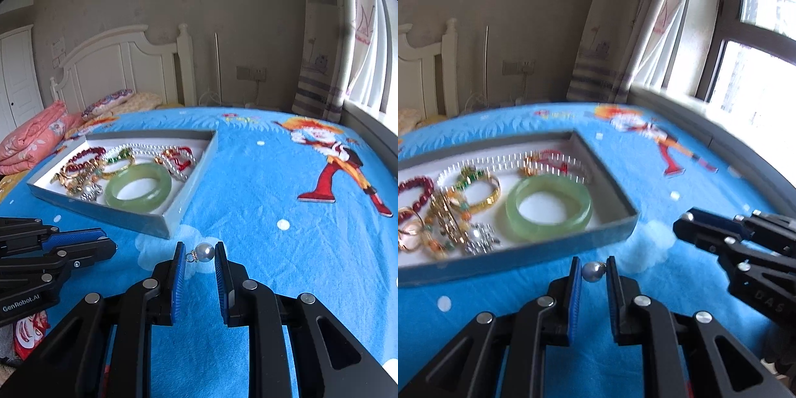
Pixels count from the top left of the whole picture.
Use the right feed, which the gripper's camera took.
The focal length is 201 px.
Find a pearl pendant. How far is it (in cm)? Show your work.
Position in the image: (590, 271)
Edge pixels: (594, 261), (594, 282)
Apparent size = 282 - 261 = 21 px
True size ≈ 1.3 cm
Depth = focal length * true size / apparent size = 201 * 1.3 / 21 = 12.4 cm
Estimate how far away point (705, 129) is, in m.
0.416
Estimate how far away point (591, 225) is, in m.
0.182
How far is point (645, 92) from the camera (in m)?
0.575
